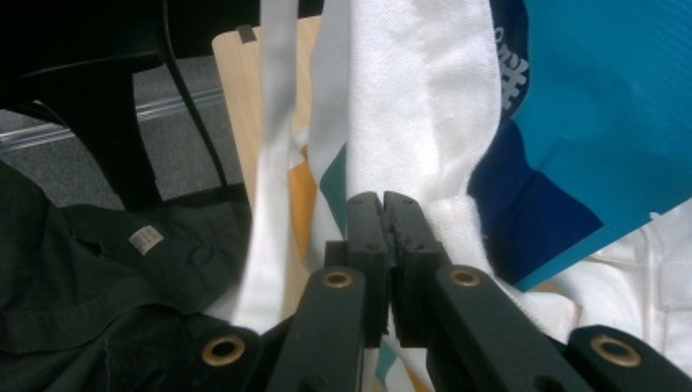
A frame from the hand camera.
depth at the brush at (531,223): No brush in view
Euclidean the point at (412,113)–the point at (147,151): 130 centimetres
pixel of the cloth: (392,141)
